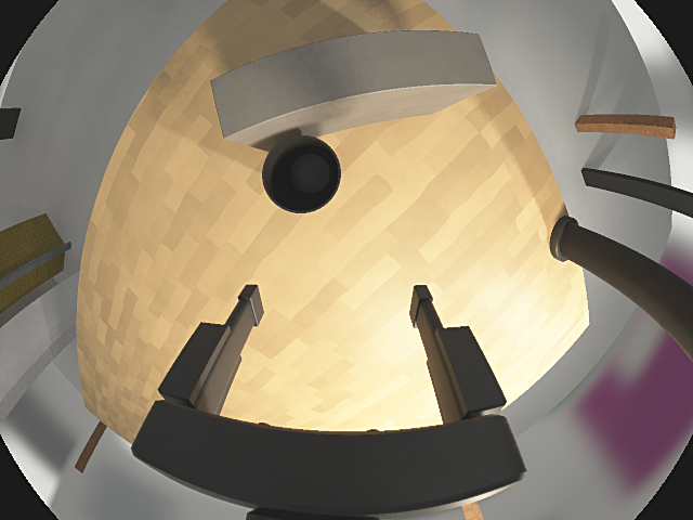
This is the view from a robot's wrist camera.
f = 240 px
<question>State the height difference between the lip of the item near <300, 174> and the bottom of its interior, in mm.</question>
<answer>96 mm.</answer>
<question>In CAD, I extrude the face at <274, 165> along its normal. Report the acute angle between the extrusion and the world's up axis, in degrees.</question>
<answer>87°.</answer>
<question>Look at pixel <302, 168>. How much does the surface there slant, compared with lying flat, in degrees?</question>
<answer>0°.</answer>
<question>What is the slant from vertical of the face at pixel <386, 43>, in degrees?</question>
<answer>90°.</answer>
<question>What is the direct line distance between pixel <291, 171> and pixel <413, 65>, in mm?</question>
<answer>189 mm.</answer>
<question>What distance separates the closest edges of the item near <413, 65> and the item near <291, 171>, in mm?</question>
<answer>8 mm.</answer>
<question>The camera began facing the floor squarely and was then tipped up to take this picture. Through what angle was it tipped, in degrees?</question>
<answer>21°.</answer>
